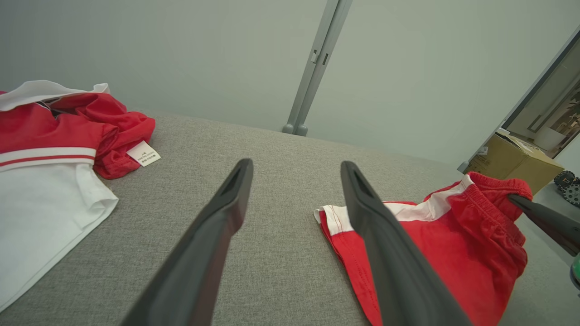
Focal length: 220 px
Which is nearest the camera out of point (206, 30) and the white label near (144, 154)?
the white label near (144, 154)

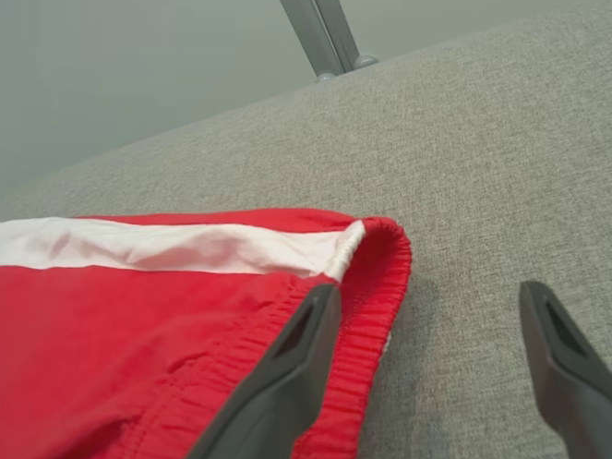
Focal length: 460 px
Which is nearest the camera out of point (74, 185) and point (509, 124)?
point (509, 124)

